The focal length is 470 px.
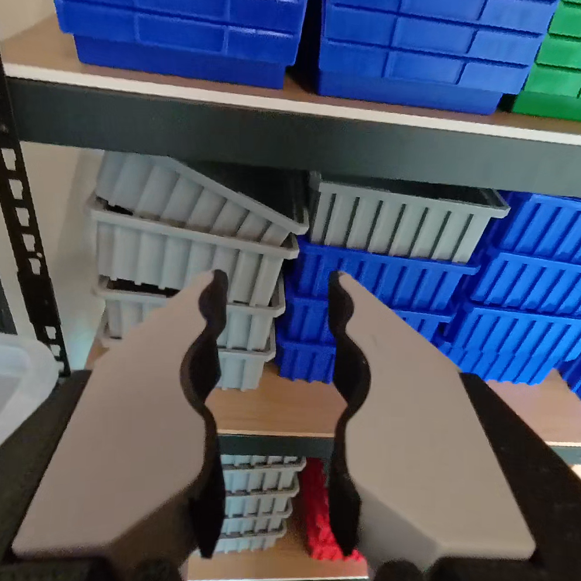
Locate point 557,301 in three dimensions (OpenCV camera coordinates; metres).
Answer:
(0.436, 0.022, 0.774)

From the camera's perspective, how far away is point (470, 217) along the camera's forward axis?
654 mm

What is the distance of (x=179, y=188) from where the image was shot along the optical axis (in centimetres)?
58.8

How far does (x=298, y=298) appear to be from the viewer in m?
0.717

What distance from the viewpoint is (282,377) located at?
0.841 metres

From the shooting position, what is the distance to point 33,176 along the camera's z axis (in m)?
1.058

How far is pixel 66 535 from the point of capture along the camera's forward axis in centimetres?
6.2

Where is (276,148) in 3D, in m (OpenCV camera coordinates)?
(-0.013, -0.135, 0.471)

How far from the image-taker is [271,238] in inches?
24.79

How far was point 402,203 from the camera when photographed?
0.638 metres

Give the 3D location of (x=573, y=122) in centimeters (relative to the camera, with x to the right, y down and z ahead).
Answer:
(30.7, -17.9, 52.9)

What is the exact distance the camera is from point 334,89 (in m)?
0.472
